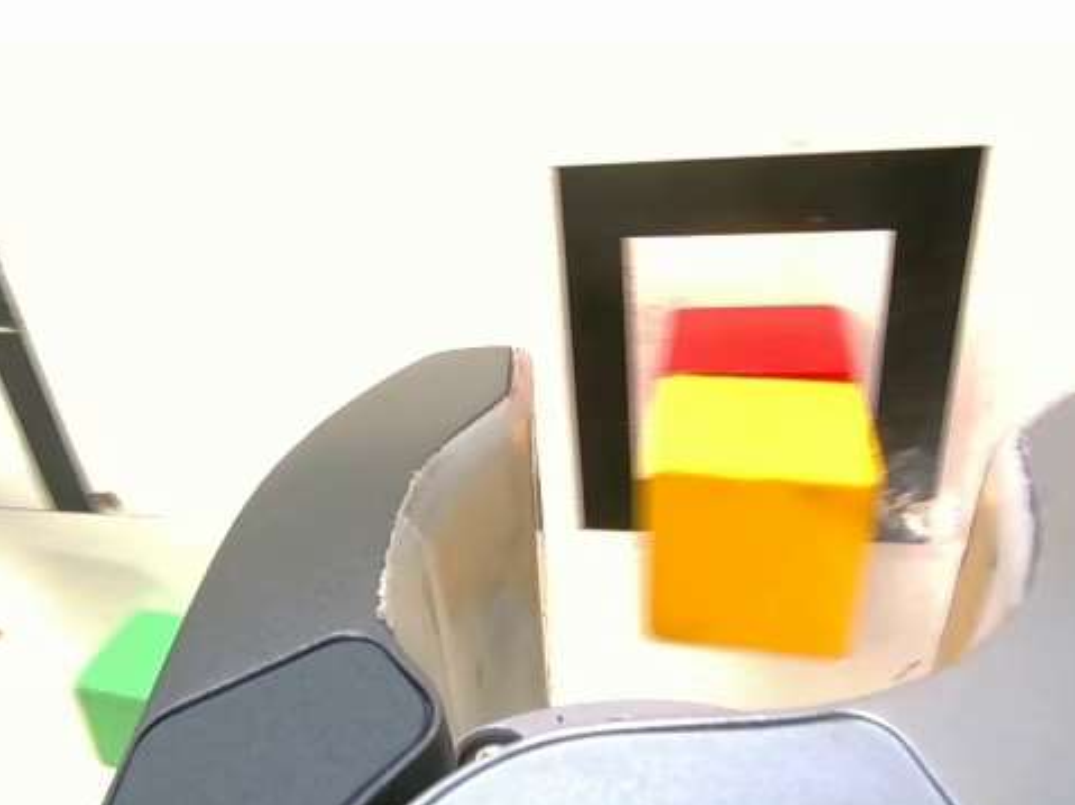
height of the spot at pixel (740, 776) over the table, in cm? Its height is 17.4 cm.
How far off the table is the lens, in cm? It's 21.4 cm up.
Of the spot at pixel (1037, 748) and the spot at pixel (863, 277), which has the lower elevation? It's the spot at pixel (863, 277).
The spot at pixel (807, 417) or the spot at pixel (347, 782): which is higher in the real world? It's the spot at pixel (347, 782).
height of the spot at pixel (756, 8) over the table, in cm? It's 0.0 cm up.
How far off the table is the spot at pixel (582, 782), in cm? Its height is 17.6 cm.
